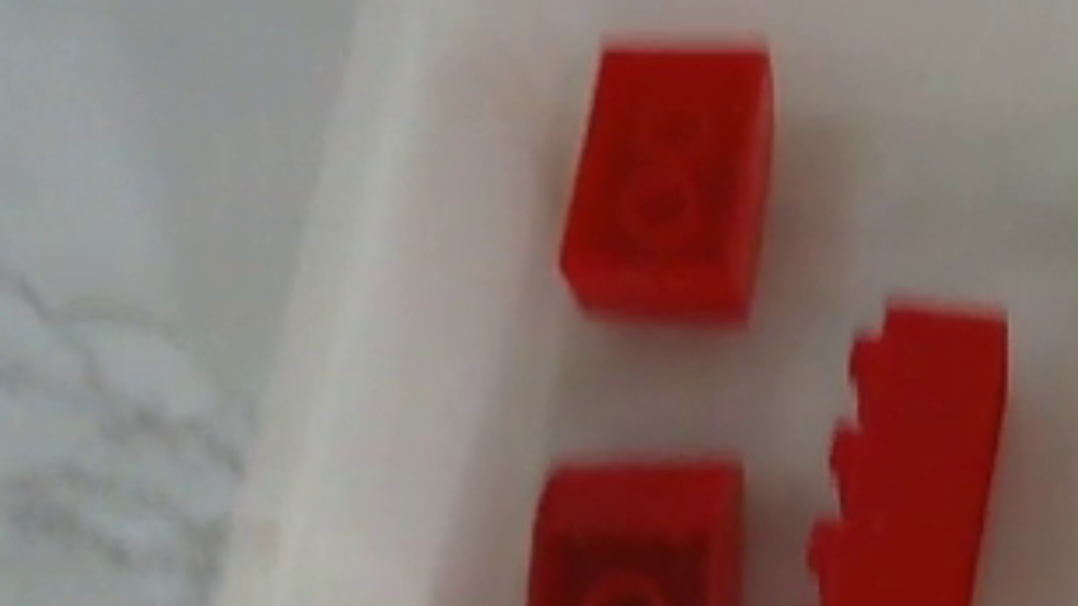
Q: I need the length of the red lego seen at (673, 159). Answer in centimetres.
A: roughly 4.9 cm
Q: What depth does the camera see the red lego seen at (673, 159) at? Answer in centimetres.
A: roughly 24.4 cm
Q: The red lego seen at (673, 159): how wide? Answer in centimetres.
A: roughly 3.3 cm
